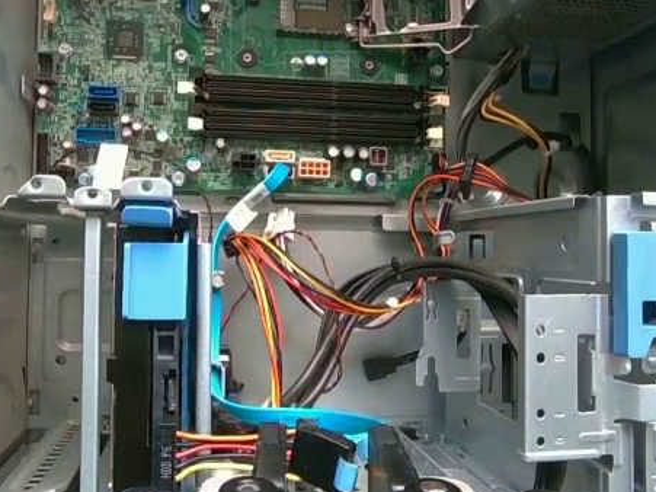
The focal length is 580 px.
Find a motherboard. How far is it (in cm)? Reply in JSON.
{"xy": [205, 2], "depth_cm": 34.4}
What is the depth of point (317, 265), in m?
0.360
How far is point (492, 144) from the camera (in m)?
0.376
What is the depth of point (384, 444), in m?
0.141
